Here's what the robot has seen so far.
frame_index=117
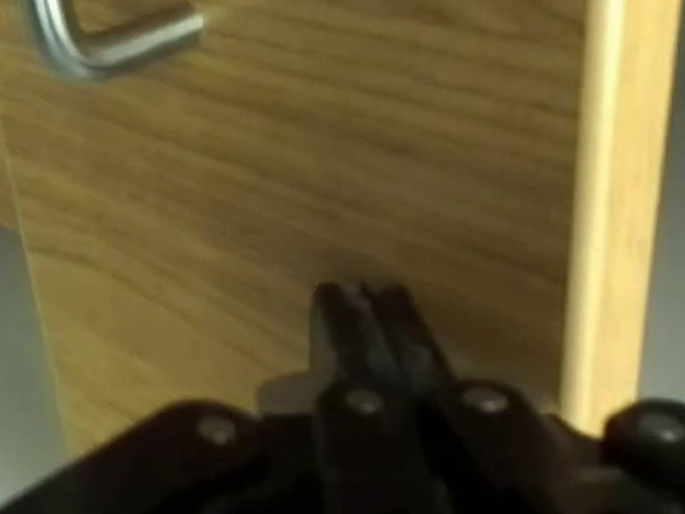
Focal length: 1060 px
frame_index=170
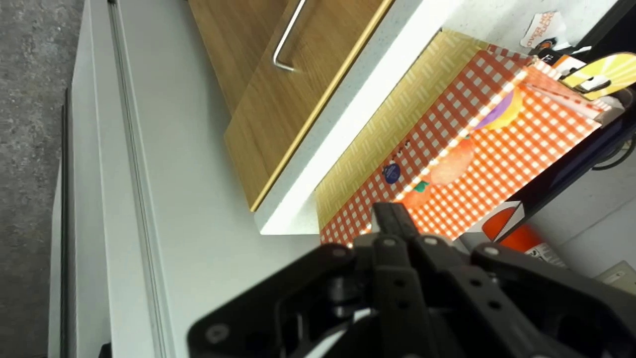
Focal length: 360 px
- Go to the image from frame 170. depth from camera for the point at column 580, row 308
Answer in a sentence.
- The estimated depth of the point at column 580, row 308 from the camera is 9.8 cm.
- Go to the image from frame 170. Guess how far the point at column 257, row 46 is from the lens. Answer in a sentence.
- The point at column 257, row 46 appears at a camera distance of 56.4 cm.
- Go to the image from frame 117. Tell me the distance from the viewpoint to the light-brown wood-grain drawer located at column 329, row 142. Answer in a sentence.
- The picture puts the light-brown wood-grain drawer located at column 329, row 142 at a depth of 16.9 cm.
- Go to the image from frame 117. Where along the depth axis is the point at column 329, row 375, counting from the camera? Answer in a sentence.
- The point at column 329, row 375 has a depth from the camera of 14.8 cm.
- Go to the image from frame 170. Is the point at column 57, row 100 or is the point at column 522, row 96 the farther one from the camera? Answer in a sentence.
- Of the pair the point at column 57, row 100 and the point at column 522, row 96, the one farther out is the point at column 57, row 100.
